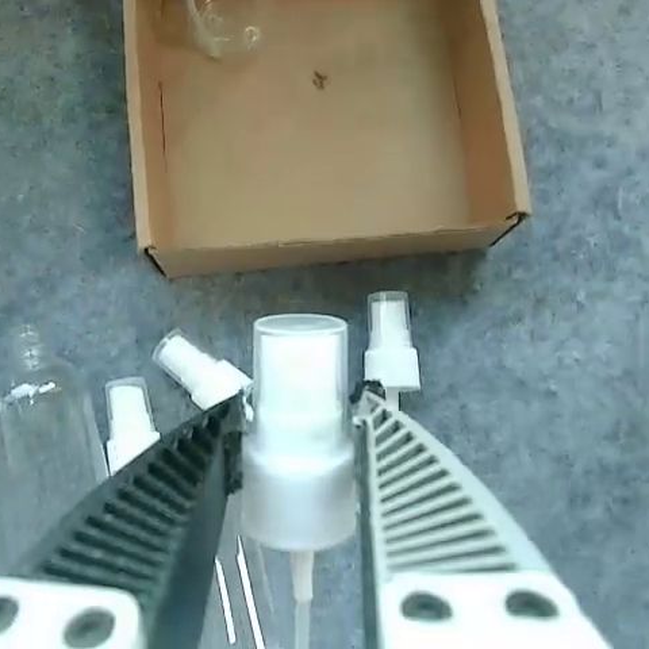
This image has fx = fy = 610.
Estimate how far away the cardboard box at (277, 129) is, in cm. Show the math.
Real size ~ 15.3 cm
Endpoints: (130, 140), (515, 113)
Apparent size = sqrt((515 - 130)**2 + (140 - 113)**2) = 386 px
Distance from the camera = focal length * real size / apparent size = 610 * 15.3 / 386 = 24.2 cm
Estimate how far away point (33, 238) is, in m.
0.285
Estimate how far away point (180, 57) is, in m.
0.298
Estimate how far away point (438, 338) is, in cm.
26.8
